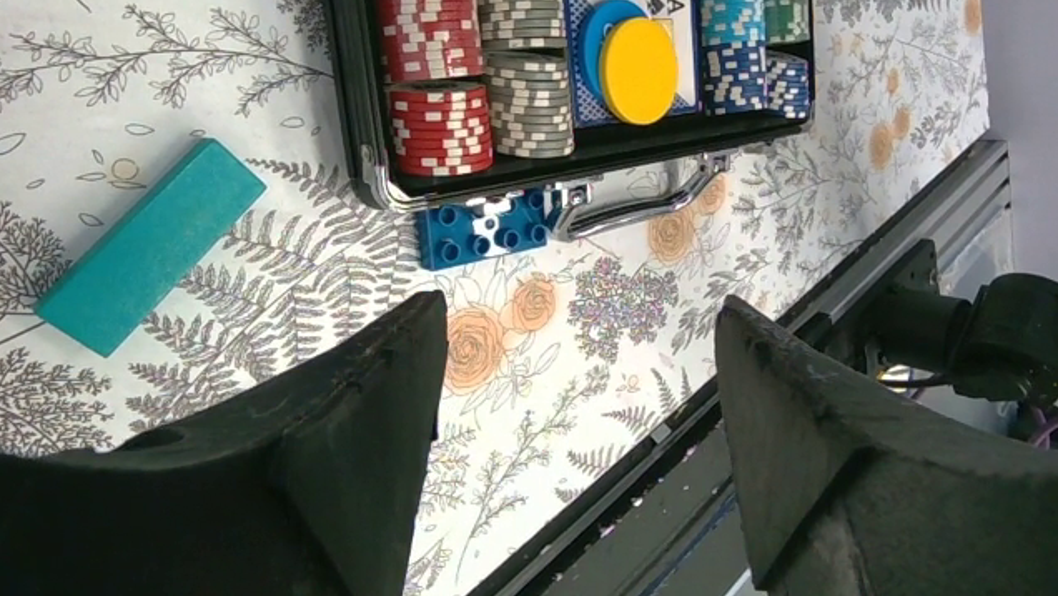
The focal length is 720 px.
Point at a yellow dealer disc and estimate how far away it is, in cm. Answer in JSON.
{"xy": [637, 50], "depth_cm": 33.7}
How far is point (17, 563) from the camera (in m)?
0.043
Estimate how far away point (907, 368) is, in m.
0.581
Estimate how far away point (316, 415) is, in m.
0.083
